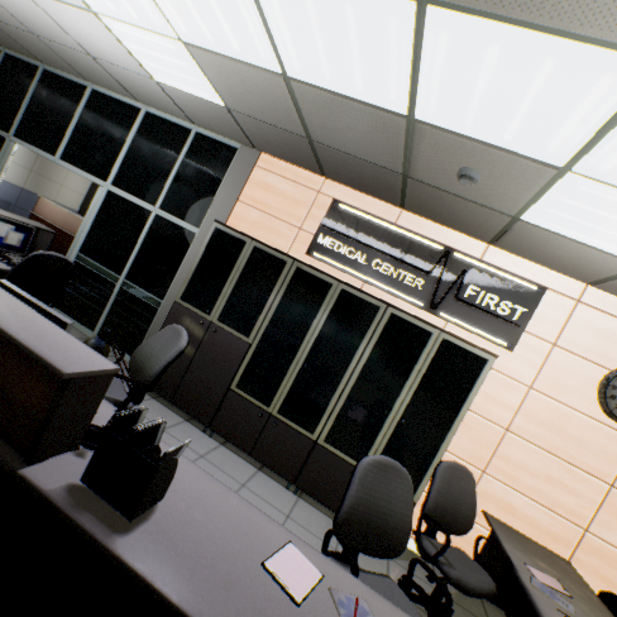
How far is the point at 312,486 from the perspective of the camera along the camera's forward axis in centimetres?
419

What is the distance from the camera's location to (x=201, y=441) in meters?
4.26

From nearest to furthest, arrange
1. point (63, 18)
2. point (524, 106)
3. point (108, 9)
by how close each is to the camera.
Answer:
point (524, 106), point (108, 9), point (63, 18)

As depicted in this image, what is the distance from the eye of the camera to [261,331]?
442 cm

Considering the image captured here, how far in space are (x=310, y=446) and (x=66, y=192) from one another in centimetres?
1056

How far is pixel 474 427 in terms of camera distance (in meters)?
4.48

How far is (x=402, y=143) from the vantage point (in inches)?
127

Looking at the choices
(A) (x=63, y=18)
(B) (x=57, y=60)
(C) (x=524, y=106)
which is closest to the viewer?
(C) (x=524, y=106)

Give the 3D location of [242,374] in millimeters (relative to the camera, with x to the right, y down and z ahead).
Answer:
(-756, 735, 4428)

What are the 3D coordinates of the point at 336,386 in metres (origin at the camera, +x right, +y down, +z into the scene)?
(0.27, 0.80, 4.23)

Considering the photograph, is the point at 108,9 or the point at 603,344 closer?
the point at 108,9

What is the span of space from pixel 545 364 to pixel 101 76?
643cm

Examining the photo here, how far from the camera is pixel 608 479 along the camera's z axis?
423 cm

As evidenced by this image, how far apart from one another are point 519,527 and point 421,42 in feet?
14.7

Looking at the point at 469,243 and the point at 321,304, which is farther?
the point at 469,243

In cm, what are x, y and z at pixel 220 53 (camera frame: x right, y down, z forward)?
(-72, -204, 317)

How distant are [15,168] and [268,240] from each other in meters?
8.18

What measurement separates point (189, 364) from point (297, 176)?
2.67 m

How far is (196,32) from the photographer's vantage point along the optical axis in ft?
9.79

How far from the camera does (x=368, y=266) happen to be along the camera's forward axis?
477cm

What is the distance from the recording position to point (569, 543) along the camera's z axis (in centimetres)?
425

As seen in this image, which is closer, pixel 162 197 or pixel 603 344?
pixel 603 344

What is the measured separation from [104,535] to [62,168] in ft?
38.2
